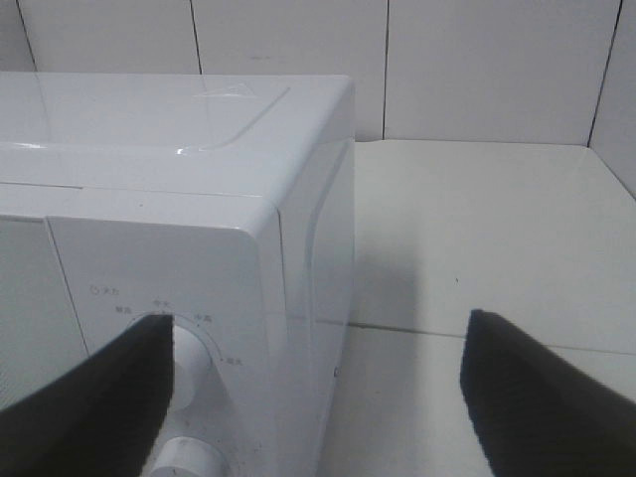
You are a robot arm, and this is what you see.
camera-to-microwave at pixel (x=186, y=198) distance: 22 cm
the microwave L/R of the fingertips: left
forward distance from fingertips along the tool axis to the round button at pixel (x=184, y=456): 9 cm
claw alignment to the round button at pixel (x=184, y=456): 6 cm left / 13 cm down
